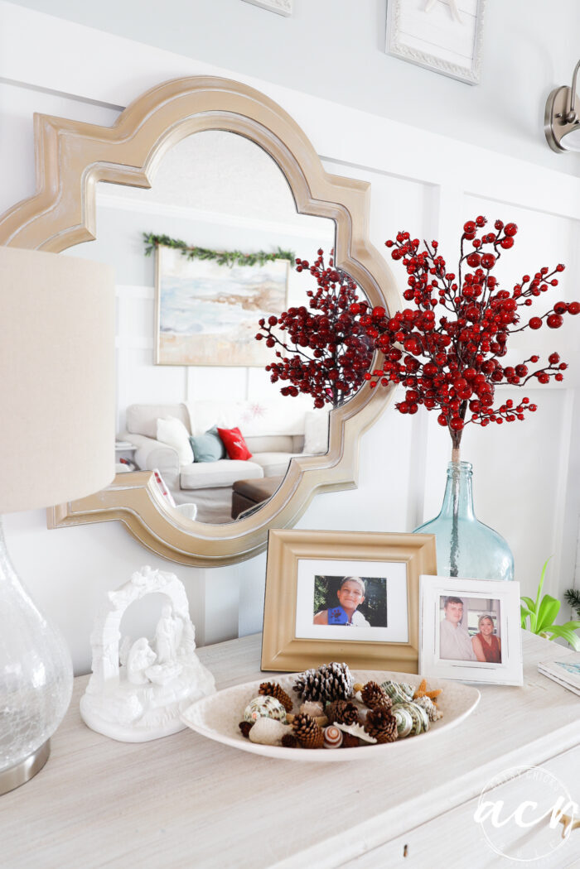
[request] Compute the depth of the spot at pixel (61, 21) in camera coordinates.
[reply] 117.3 centimetres.
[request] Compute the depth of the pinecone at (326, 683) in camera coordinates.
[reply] 116.8 centimetres.
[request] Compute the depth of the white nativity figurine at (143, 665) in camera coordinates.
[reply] 114.5 centimetres.
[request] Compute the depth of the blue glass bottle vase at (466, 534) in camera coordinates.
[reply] 145.5 centimetres.
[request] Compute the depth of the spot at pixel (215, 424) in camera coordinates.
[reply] 133.3 centimetres.
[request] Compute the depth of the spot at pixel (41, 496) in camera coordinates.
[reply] 90.1 centimetres.
